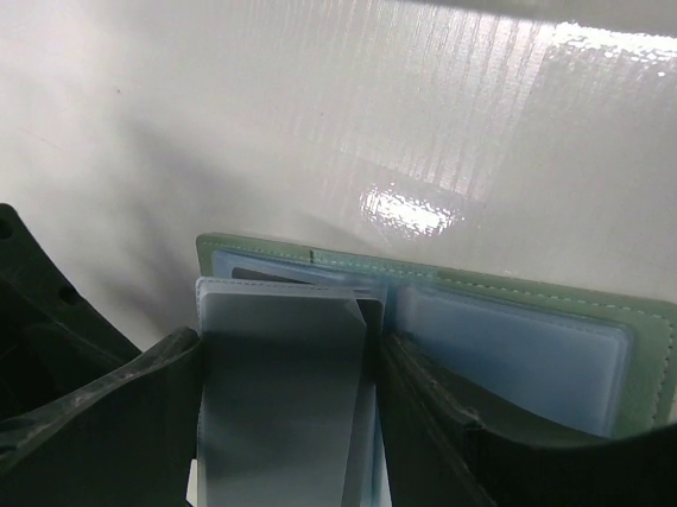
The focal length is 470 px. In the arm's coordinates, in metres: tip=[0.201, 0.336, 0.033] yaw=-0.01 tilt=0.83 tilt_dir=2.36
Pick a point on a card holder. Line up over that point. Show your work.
Card holder: pixel (649, 356)
Spot straight below the gripper: (290, 339)
Error right in the image ≈ 0.091 m
Error up in the image ≈ 0.014 m, after correcting for the viewing angle (in raw pixels, the point is below the landing spot)
Image right, in the arm's axes = (cos(yaw), sin(yaw)) = (cos(-0.01), sin(-0.01)) = (1.000, -0.010)
Image up, in the arm's axes = (-sin(yaw), cos(yaw)) = (0.010, 1.000)
Move = error right × image right + error up × image up = 0.091 × (1.000, -0.010) + 0.014 × (0.010, 1.000) = (0.091, 0.013) m
New position = tip + move = (0.201, 0.336) + (0.091, 0.013) = (0.292, 0.349) m
Distance to move = √(0.091² + 0.013²) = 0.092 m
Lined up before the move (within 0.02 m)? 0.092 ≥ 0.02, so no
